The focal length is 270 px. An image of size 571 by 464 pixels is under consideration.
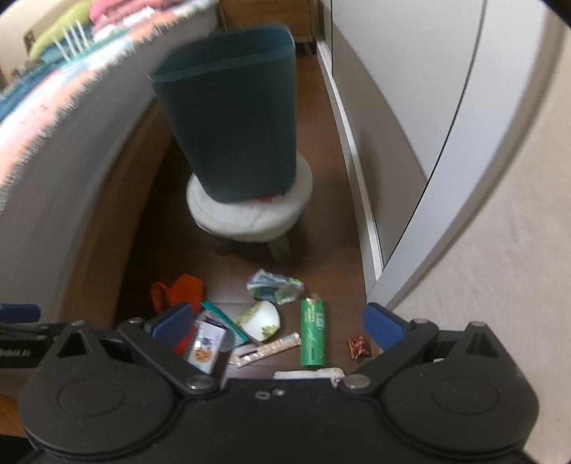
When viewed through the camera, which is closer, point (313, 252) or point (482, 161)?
point (482, 161)

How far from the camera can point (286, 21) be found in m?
1.018

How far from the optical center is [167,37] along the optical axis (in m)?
0.580

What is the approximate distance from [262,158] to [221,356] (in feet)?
1.321

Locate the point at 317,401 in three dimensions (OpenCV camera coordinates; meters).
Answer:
(0.007, 0.035, 0.052)

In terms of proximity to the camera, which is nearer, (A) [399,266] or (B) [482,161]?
(B) [482,161]

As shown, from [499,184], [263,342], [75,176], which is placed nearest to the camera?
[499,184]

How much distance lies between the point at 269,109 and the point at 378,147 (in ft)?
0.791

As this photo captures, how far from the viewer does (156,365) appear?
6.1 cm

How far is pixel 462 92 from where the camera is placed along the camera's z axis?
0.529 ft

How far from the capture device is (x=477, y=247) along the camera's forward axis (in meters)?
0.189

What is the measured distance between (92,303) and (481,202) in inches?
21.70

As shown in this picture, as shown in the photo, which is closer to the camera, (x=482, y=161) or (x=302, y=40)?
(x=482, y=161)

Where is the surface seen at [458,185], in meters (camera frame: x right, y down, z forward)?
(0.148, -0.051, 0.189)

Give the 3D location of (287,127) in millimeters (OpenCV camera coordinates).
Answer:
(3, -170, 362)

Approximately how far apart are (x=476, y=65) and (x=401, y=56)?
18.7cm

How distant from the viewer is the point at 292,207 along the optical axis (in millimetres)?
501

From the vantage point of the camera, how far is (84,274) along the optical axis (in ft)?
1.215

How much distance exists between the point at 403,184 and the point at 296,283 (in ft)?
1.063

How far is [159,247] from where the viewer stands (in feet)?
2.259

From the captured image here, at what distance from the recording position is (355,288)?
0.591m

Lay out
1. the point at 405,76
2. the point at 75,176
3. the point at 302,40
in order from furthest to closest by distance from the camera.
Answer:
the point at 302,40 → the point at 75,176 → the point at 405,76

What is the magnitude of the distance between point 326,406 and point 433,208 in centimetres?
25.4
